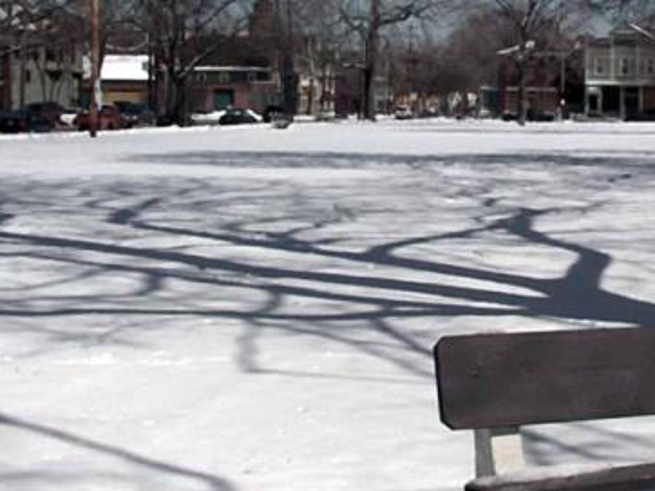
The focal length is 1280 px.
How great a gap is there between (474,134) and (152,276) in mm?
39768

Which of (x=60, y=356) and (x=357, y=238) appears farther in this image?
(x=357, y=238)

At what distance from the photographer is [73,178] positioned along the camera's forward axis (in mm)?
20638

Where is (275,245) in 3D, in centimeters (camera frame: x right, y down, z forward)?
(-46, -1, 1180)

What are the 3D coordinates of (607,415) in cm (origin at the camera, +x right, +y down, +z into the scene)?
(85, 52, 387)

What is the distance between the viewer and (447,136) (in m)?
45.6

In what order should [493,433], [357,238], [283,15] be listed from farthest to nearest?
[283,15] > [357,238] > [493,433]

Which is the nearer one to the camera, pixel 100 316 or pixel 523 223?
pixel 100 316

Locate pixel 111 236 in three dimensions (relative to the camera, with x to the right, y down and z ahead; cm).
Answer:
(-205, -10, 1248)

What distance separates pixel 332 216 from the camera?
567 inches

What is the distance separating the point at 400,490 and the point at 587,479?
1381mm

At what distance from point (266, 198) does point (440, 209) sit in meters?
2.77

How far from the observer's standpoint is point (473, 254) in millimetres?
11080

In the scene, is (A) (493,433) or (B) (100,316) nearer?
(A) (493,433)

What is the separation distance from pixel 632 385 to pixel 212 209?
38.7 feet

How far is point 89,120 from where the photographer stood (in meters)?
52.5

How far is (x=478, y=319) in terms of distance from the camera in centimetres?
798

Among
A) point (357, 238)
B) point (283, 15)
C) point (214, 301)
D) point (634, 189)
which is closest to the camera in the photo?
point (214, 301)

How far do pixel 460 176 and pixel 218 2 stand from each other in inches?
2037

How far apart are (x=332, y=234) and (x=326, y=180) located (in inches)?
321

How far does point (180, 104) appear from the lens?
7465 centimetres

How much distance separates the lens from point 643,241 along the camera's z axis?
474 inches

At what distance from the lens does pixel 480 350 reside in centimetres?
376
